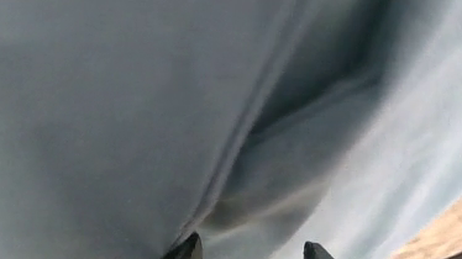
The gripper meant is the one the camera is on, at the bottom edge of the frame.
1. Which side would I find the cloth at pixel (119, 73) on relative to my fingers, left or right?
left
